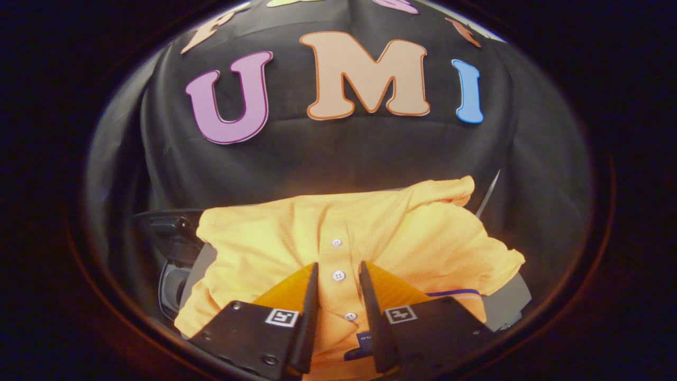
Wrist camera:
1. What depth does the camera see the point at column 202, row 168 at? No need to be exact. Spell it out.
Seventeen inches
2. Tell me the distance between the camera and the point at column 384, row 150. No need to be exact. Spell it out.
Nineteen inches
3. Is the point at column 415, row 305 more remote from the camera than the point at column 276, row 144?
No
4. how far apart the point at column 202, row 168 and the point at column 409, row 78
No need to be exact. Spell it out.
Twenty-eight inches
5. Find the real distance, not the image one, between the point at column 415, row 305 and the point at column 359, row 154. No need to be exact. Spell it out.
Eighteen inches
6. Depth-wise, which is further back, the point at column 392, row 300 or the point at column 409, row 78?
The point at column 409, row 78
7. In this picture, how far from the camera is the point at column 359, row 154? No need to be exact. Spell it out.
Nineteen inches
